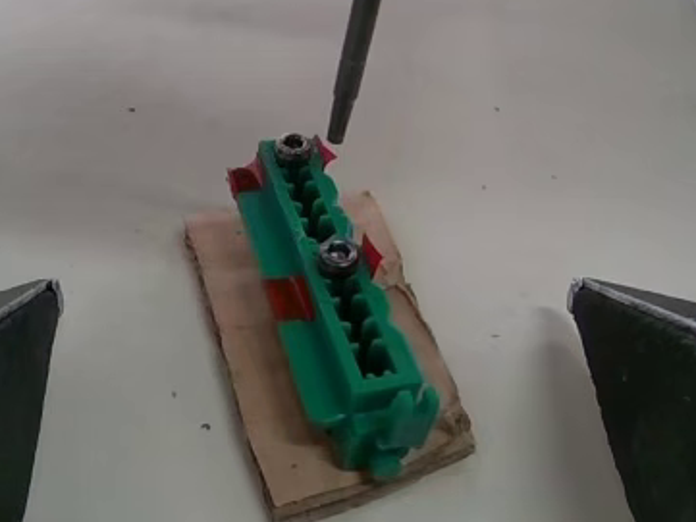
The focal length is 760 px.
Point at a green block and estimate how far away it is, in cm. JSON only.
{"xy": [363, 390], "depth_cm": 8.4}
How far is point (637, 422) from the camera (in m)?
0.08
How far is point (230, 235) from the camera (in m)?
0.12
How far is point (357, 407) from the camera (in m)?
0.09
